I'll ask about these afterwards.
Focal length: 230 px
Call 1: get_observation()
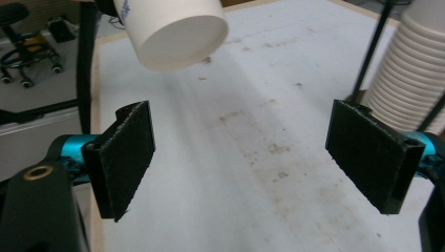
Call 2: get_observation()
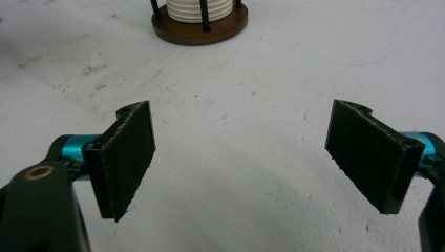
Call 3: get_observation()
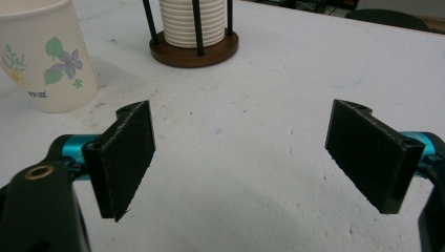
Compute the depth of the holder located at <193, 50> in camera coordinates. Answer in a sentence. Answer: The holder located at <193, 50> sits about 9.8 in away.
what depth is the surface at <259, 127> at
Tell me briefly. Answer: 6.9 in.
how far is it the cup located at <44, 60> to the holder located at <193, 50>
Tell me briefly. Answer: Around 5.3 in.
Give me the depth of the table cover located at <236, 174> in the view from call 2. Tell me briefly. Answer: Looks like 5.2 in.
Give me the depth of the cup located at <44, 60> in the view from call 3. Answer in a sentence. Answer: I'd say 6.5 in.
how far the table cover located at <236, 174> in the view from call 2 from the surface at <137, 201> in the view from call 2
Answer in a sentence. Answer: It comes to 2.2 in.
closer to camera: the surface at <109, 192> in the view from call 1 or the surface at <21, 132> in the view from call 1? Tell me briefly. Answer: The surface at <109, 192> in the view from call 1.
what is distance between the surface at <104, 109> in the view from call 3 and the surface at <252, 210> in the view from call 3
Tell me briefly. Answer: Around 5.9 in.
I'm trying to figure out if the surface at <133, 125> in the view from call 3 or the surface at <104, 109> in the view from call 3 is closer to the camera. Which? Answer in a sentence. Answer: It's the surface at <133, 125> in the view from call 3.
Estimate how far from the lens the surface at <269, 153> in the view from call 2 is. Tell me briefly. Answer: About 5.5 in.
